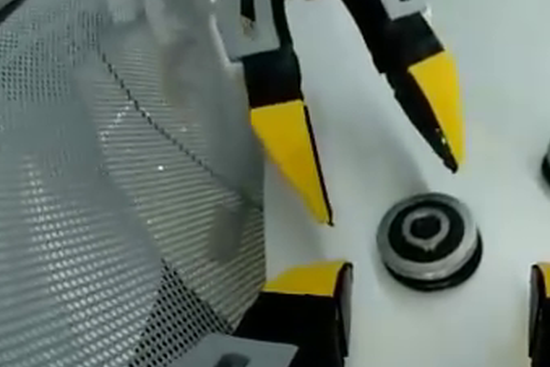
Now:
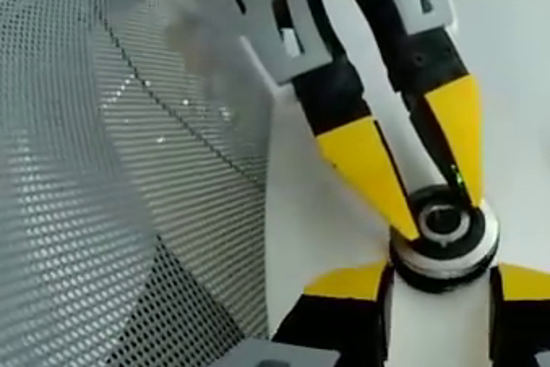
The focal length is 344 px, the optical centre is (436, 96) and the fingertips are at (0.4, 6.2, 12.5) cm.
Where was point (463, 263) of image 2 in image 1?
[444, 264]
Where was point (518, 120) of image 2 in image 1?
[497, 128]
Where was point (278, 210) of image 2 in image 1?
[276, 229]
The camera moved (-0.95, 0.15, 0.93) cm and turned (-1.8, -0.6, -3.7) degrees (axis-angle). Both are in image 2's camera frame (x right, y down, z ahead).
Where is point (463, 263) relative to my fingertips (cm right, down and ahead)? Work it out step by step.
Same point in image 1: (444, 264)
Lens distortion: too large to triangulate
Depth ≈ 11.1 cm
Right of the camera ≈ 0.9 cm
Down from the camera ≈ 5.9 cm
Offset = (right, down, depth) - fingertips = (0.9, 5.9, 11.1) - (0.4, 6.2, 12.5) = (0.5, -0.3, -1.4) cm
Is that point where the fingertips would close? yes
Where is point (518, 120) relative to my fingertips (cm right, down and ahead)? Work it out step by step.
Same point in image 1: (497, 128)
Lens distortion: small
With the camera's turn undone = (497, 128) rotated by (1.8, 0.6, 3.7) degrees = (499, 121)
Shift in x = 499 - 518 = -19 px
Pixels from centre = 499 - 436 = 63 px
Depth = (focal length · move right - pixels from centre · move ahead) / shift = (344 · (-0.95) - 63 · 0.93) / (-19) = (-326.8 - 58.59) / (-19) = -385.39 / (-19) = 20.3 cm
Right of the camera = (x - centre x) · depth / focal length = (518 - 436) · 20.3 / 344 = 4.8 cm
Down from the camera = (y - centre y) · depth / focal length = (120 - 96) · 20.3 / 344 = 1.4 cm
Offset = (right, down, depth) - fingertips = (4.8, 1.4, 20.3) - (0.4, 6.2, 12.5) = (4.4, -4.8, 7.8) cm
Is that point where the fingertips would close? no
